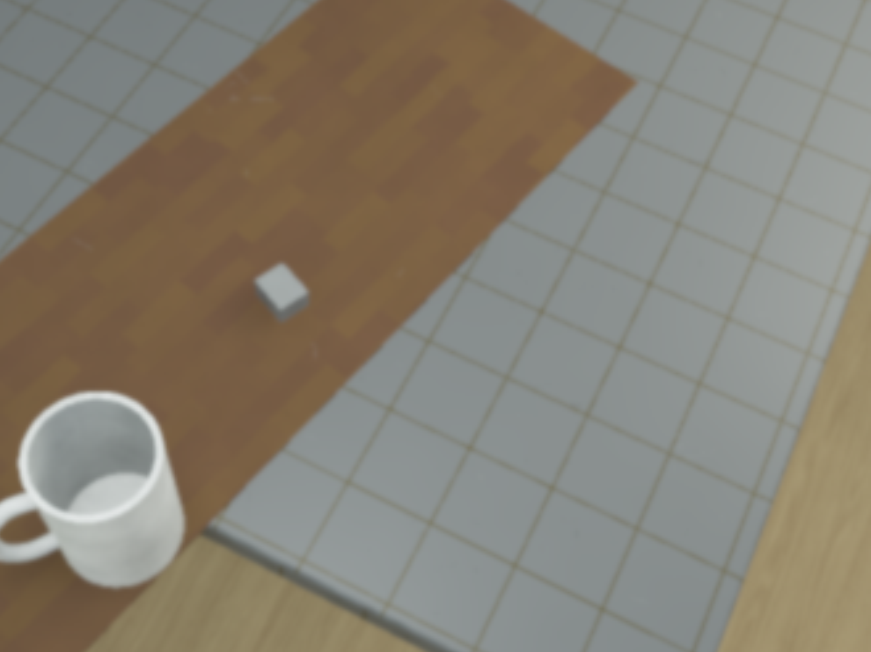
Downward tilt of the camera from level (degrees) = 60
